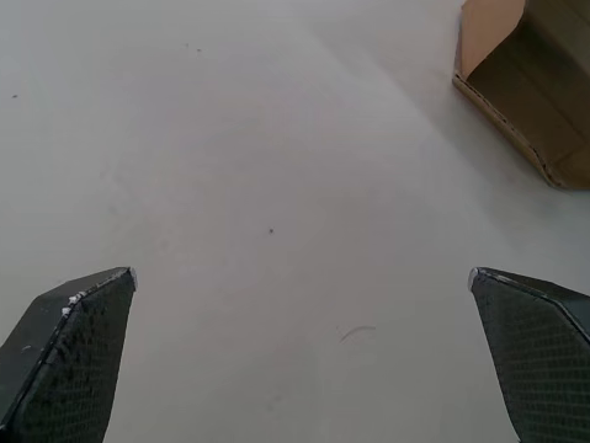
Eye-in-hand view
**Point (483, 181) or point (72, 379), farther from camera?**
point (483, 181)

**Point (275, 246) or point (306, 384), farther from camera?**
point (275, 246)

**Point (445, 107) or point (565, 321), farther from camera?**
point (445, 107)

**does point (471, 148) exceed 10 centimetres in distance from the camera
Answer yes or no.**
yes

